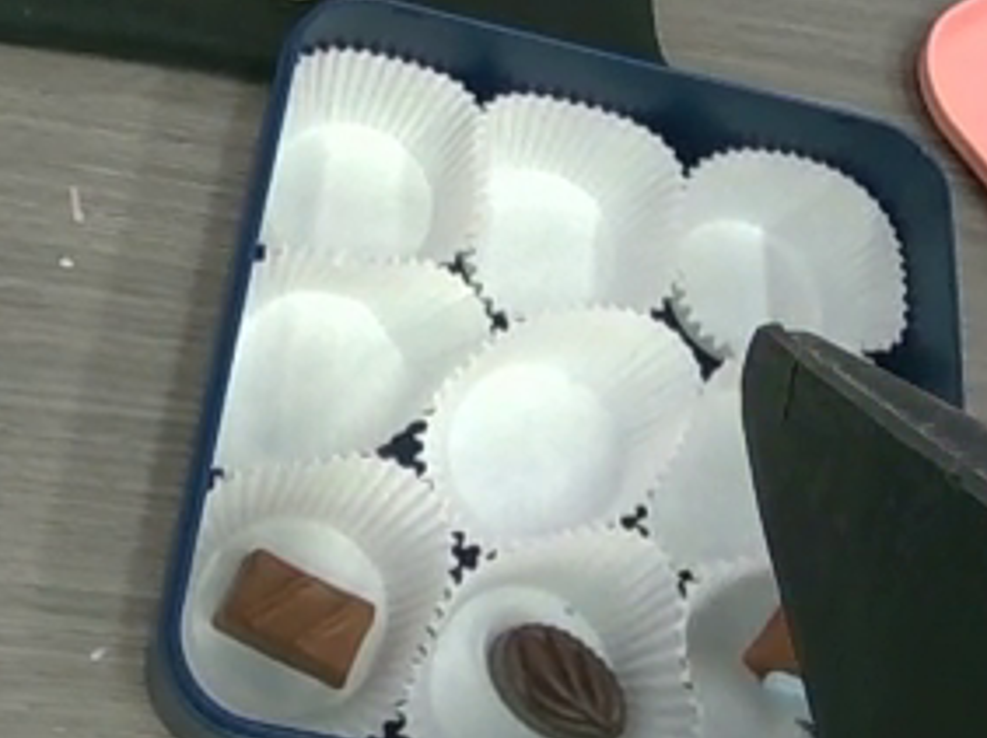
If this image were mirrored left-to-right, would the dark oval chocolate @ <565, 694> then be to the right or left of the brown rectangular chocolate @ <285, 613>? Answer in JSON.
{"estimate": "left"}
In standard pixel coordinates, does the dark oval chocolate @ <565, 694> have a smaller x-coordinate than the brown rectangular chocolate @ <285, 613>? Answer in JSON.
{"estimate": "no"}
